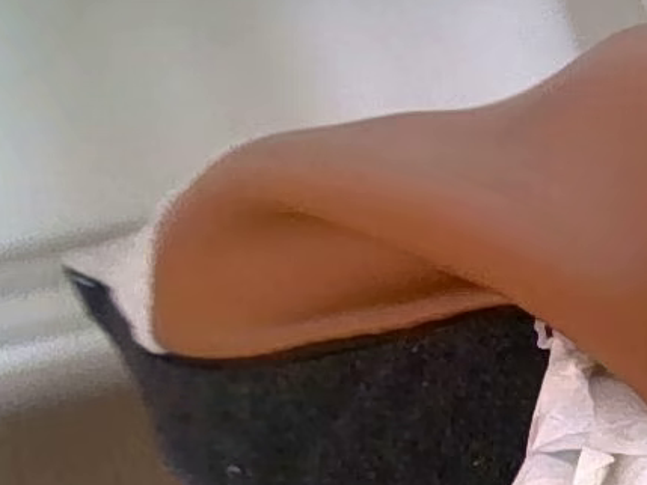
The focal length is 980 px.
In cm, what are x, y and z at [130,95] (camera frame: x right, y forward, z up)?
(-15.0, 89.0, 11.8)

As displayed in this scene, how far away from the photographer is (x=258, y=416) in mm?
176

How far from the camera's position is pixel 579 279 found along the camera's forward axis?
0.403ft

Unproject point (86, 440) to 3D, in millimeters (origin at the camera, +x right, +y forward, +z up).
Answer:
(-184, 855, -162)

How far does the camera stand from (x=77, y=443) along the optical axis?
855 mm

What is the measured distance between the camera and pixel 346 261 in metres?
0.165

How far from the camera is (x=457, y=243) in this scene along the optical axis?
14.2cm

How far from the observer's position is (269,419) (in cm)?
17.5

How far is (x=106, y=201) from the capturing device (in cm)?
85.0

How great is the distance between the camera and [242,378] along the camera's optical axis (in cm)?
17.8

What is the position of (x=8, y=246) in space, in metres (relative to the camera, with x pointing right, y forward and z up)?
(-0.231, 0.836, -0.006)

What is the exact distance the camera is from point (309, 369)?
17.1cm

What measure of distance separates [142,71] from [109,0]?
3.05 inches
